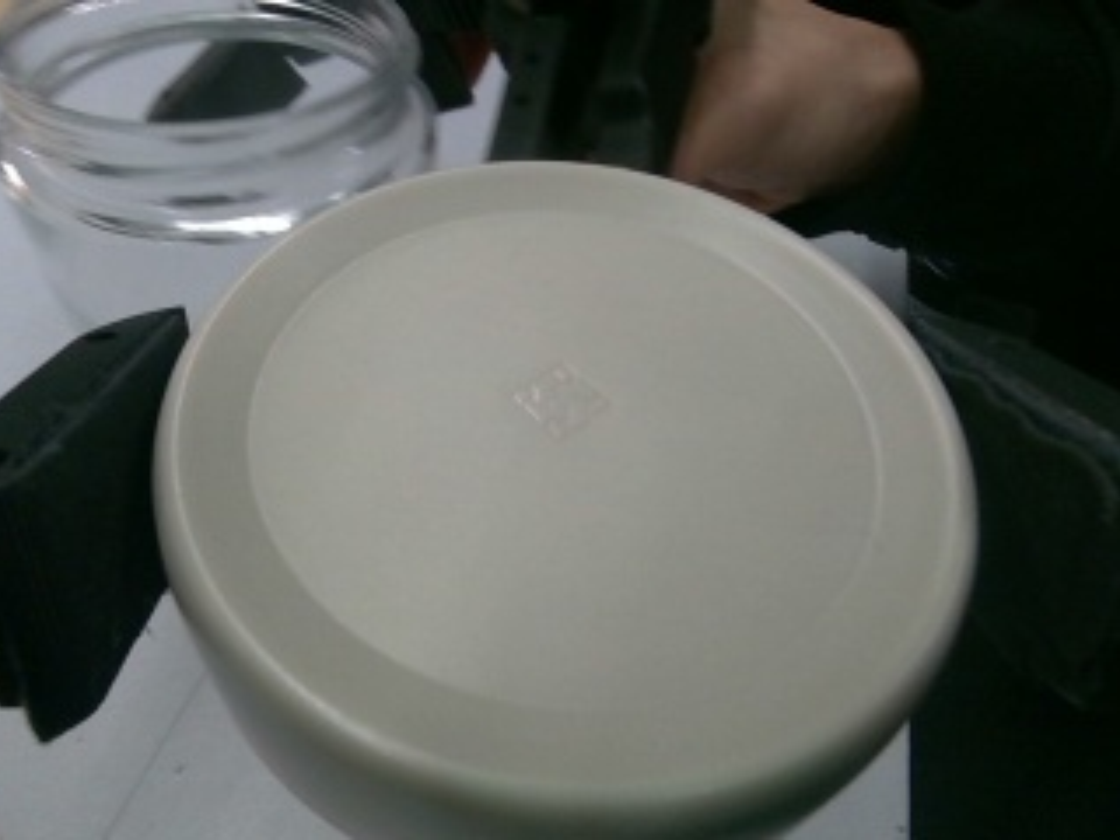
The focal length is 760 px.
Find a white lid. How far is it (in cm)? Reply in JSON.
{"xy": [568, 484], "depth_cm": 7.4}
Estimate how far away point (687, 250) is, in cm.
9.2
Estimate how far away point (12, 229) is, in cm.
34.0
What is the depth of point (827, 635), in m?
0.065
